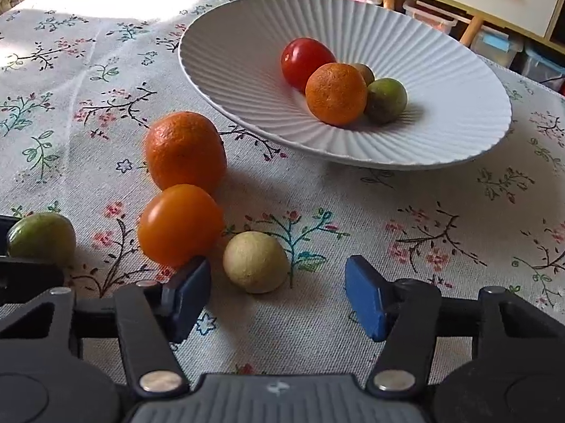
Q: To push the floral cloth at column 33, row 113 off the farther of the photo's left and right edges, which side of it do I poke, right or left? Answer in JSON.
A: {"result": "left"}
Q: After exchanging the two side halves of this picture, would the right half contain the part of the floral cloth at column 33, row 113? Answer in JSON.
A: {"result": "yes"}
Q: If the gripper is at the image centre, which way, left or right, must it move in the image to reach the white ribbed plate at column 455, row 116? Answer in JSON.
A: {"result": "right"}
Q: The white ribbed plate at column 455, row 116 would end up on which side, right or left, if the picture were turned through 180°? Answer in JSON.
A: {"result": "left"}
